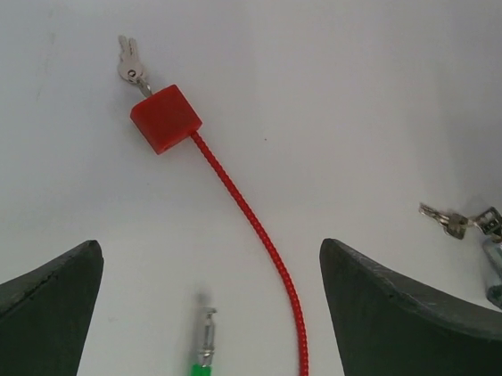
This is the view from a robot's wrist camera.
Prompt: Tool tip moves 170 mm along its heading. Still short of the red lock block afterwards?
Response: nope

Prompt: The red lock block right of the gripper?
Response: nope

